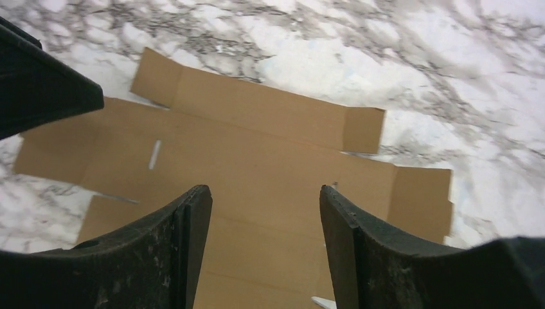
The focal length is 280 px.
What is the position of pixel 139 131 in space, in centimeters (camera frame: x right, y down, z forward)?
(-12.9, -2.4, 26.5)

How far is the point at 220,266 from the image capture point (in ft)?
0.829

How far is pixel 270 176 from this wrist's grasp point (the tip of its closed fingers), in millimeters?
123

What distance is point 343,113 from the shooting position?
0.954ft

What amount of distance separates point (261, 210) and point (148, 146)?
123 mm

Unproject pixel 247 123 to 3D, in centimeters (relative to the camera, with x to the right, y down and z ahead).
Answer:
(-2.7, -3.2, 27.8)

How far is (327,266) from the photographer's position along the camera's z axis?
26.2 centimetres

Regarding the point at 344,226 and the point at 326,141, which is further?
the point at 326,141

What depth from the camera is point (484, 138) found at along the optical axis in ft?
0.998

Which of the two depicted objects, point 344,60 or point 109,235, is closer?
point 109,235

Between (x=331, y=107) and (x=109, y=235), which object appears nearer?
(x=109, y=235)

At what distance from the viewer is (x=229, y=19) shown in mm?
297

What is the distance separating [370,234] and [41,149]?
0.289 m

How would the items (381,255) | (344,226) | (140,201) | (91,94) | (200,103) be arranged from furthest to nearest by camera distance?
(200,103), (140,201), (91,94), (344,226), (381,255)

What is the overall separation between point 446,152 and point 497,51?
0.483 feet

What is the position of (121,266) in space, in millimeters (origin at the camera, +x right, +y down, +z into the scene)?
(-35, 25, 63)

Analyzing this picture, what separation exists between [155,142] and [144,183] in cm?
3.9

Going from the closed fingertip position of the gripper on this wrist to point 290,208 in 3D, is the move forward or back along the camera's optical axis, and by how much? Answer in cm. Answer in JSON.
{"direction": "forward", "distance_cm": 11.9}

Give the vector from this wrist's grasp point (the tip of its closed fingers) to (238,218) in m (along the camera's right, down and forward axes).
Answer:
(-0.028, 0.039, 0.112)

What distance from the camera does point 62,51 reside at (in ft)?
0.892

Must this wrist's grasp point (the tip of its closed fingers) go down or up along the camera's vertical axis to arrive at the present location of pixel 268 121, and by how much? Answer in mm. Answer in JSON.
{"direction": "up", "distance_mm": 53}

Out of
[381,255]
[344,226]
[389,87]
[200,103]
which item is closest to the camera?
[381,255]

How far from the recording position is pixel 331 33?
1.007 feet

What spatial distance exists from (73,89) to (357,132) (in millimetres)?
239

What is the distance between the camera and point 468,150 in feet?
0.983

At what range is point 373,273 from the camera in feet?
0.225

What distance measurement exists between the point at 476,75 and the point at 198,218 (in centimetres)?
35.1
